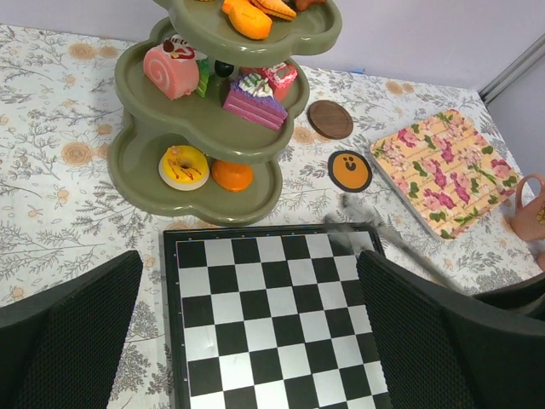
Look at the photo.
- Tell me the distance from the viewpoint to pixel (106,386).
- Approximately 4.3 inches.
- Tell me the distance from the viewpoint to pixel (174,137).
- Approximately 21.3 inches.
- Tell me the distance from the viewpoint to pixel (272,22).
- Approximately 13.8 inches.
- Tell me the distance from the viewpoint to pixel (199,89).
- Approximately 16.6 inches.
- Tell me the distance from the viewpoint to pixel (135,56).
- Approximately 16.5 inches.
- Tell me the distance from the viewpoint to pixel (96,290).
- Approximately 4.0 inches.
